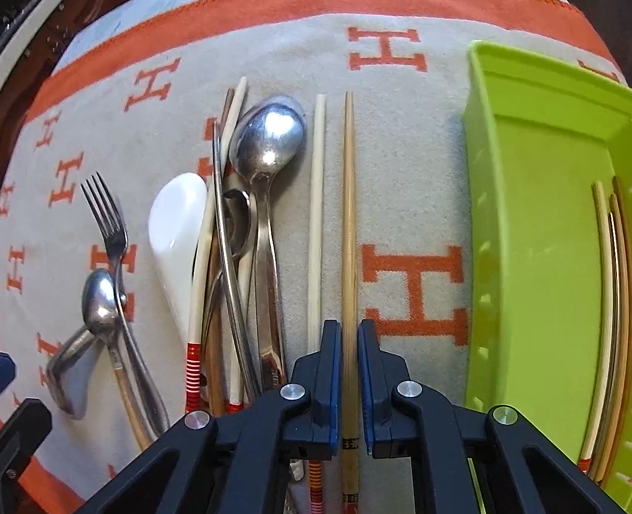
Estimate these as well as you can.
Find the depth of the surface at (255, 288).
approximately 13.8 centimeters
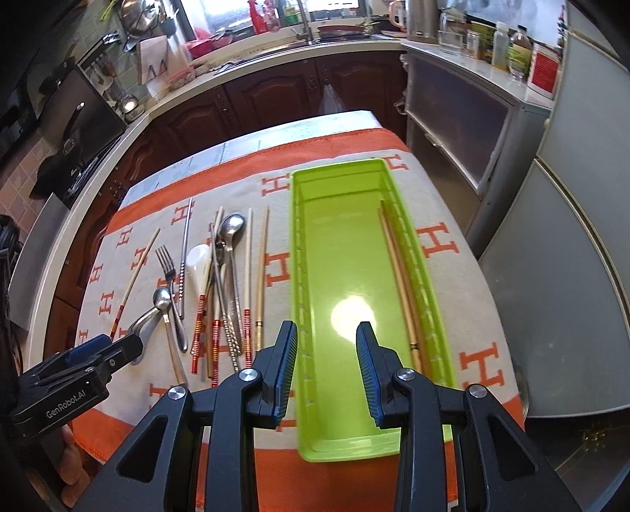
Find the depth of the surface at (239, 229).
approximately 30.7 centimeters
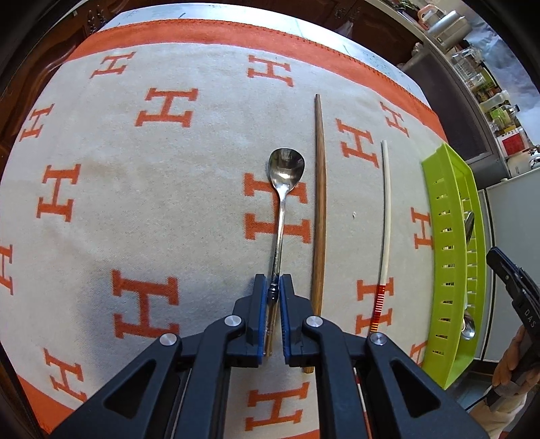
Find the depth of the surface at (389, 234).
approximately 16.2 centimeters
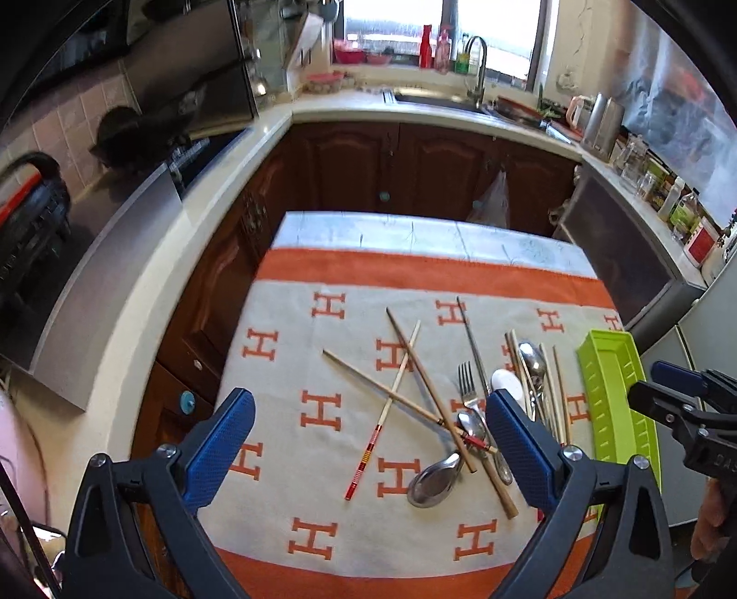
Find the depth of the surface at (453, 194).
approximately 96.5 centimeters
